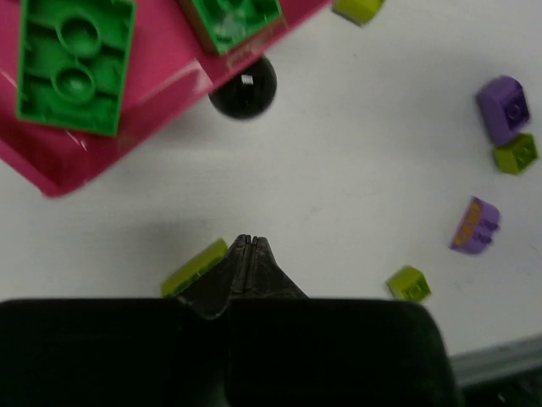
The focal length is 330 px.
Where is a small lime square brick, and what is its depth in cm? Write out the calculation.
Position in the image: (409, 286)
Endpoints: (398, 273), (421, 301)
Apparent size = √((421 − 398)² + (301 − 273)²) = 36 px
Real size ≈ 3.9 cm
Depth = focal length × real size ÷ apparent size = 330 × 3.9 ÷ 36 = 35.8 cm
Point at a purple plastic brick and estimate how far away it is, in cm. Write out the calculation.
Position in the image: (501, 99)
Endpoints: (494, 79), (515, 138)
Apparent size = √((515 − 494)² + (138 − 79)²) = 63 px
Real size ≈ 6.2 cm
Depth = focal length × real size ÷ apparent size = 330 × 6.2 ÷ 63 = 32.5 cm
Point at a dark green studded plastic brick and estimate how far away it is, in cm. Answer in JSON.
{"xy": [76, 41], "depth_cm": 11.4}
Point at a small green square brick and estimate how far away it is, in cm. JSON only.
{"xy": [514, 157], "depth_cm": 33.9}
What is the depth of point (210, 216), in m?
0.274
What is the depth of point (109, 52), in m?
0.119
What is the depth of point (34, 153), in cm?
11.8
